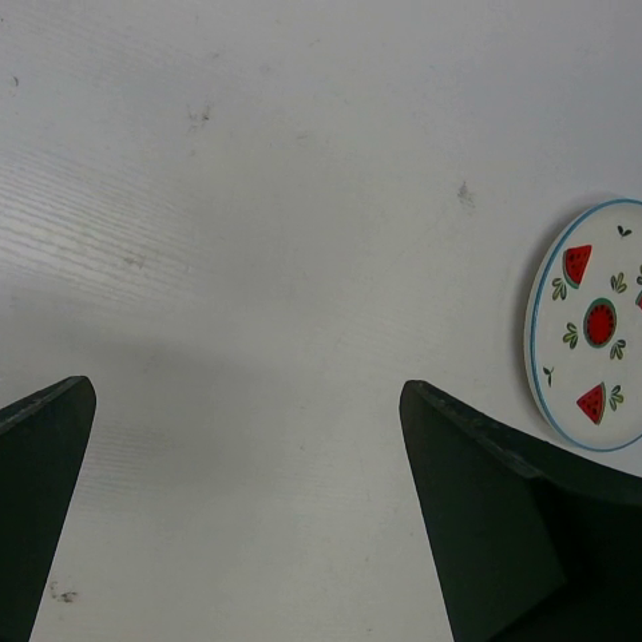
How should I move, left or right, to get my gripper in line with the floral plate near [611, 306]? right
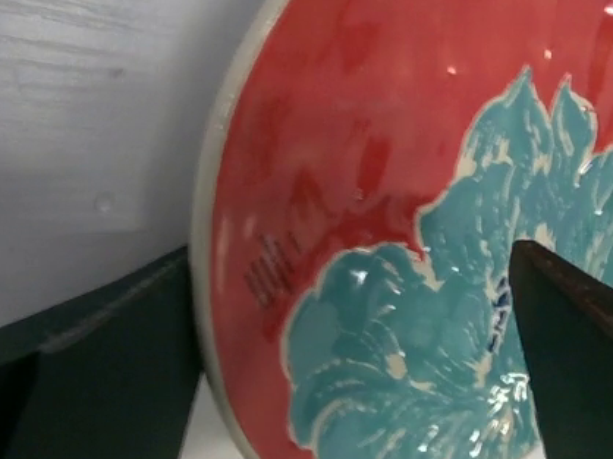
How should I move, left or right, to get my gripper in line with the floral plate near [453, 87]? right
